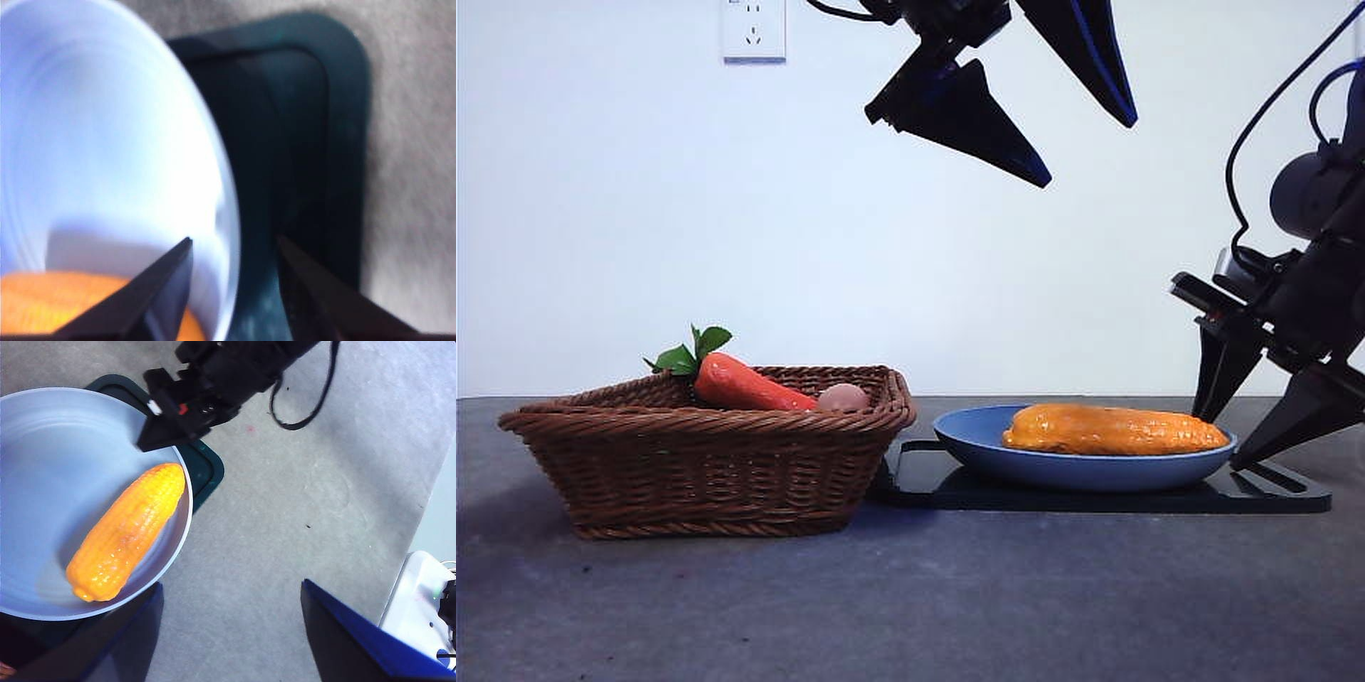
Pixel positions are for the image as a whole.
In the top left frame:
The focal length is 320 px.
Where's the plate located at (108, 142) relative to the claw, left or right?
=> Left for the plate located at (108, 142).
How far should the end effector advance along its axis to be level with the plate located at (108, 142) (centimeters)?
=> 4.1cm from the fingertips.
